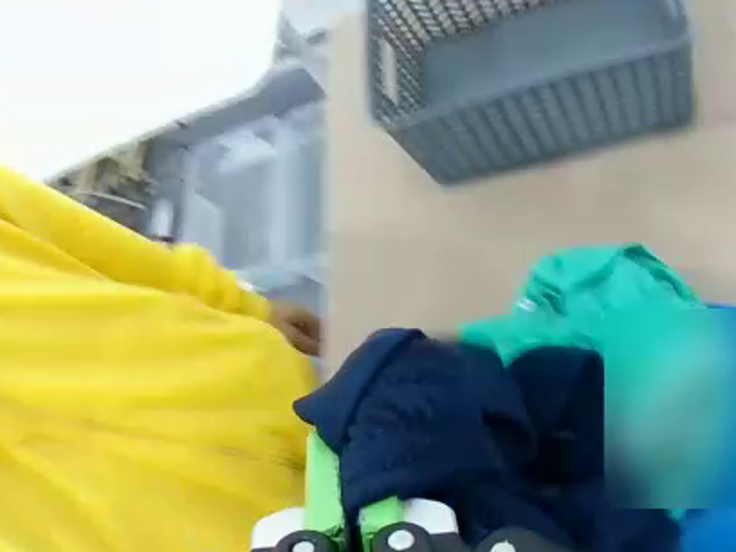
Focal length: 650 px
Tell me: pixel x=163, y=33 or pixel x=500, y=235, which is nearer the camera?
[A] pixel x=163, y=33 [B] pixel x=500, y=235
B
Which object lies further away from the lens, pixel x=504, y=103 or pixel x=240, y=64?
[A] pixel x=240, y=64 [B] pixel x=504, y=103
A
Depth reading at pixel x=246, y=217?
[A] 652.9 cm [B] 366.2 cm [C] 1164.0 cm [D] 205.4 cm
D
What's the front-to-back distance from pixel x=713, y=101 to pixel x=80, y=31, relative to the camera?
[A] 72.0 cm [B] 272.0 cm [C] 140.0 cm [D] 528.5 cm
A
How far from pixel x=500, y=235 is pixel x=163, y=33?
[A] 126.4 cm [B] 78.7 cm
B
